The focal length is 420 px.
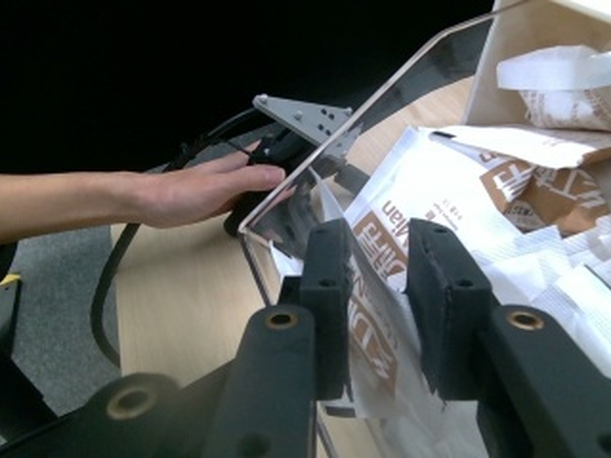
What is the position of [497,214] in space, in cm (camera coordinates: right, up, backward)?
(5.5, 0.4, -11.4)

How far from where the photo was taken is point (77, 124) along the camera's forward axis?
0.480 meters

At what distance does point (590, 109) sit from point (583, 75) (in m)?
0.011

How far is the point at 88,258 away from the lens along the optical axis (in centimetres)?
151.7

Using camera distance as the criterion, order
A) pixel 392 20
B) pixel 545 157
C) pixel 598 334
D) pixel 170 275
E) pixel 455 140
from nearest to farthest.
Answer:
1. pixel 598 334
2. pixel 545 157
3. pixel 455 140
4. pixel 170 275
5. pixel 392 20

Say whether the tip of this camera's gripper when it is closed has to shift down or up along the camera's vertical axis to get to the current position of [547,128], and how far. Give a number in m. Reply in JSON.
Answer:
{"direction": "up", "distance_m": 0.040}

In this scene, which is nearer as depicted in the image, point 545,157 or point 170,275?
point 545,157

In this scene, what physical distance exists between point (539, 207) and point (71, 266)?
164.7 centimetres

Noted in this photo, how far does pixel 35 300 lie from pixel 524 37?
5.386 ft

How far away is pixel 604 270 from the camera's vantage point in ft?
0.297

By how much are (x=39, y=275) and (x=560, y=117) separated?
5.648 ft

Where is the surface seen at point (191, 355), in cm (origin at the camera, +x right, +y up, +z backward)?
(-9.4, -10.6, -35.6)

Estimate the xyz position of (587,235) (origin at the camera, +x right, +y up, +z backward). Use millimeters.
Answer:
(76, -2, -106)

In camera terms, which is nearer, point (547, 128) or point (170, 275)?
point (547, 128)

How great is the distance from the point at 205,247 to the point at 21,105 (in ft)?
0.768

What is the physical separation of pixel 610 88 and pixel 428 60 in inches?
2.09

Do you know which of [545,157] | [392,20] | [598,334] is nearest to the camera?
[598,334]

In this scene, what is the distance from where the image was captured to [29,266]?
1.556m

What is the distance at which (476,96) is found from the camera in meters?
0.148

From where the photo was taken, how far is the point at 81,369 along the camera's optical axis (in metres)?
1.216

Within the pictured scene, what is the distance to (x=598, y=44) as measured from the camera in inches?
4.31

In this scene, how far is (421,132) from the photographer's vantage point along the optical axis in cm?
14.1

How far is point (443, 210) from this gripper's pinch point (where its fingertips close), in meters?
0.031

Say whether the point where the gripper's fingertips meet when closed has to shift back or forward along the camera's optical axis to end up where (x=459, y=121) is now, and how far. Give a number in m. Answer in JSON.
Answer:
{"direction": "forward", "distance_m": 0.043}

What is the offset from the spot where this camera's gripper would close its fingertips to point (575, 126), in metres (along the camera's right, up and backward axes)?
(0.067, 0.039, -0.013)

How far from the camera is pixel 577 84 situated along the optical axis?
0.114 m
